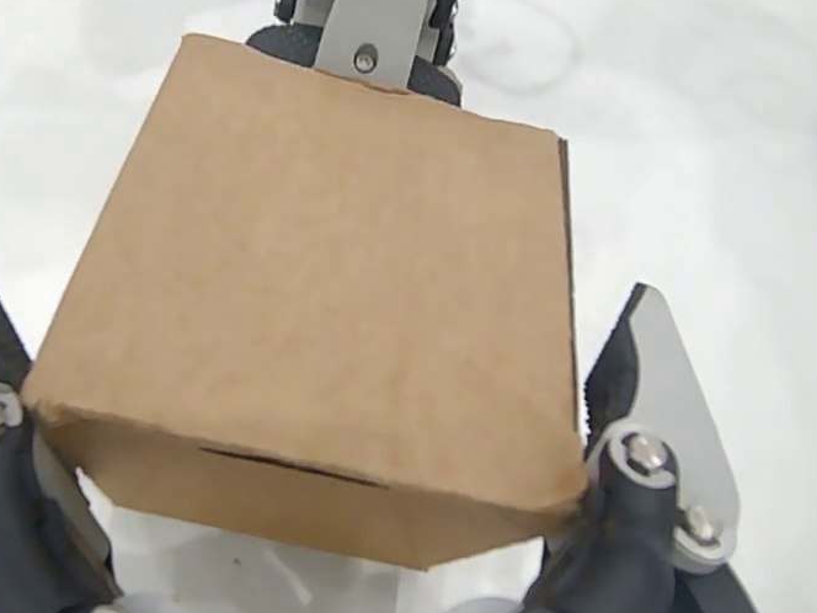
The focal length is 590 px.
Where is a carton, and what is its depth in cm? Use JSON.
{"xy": [335, 292], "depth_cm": 9.1}
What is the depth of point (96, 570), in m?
0.074
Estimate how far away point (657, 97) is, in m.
0.264
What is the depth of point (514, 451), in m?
0.082
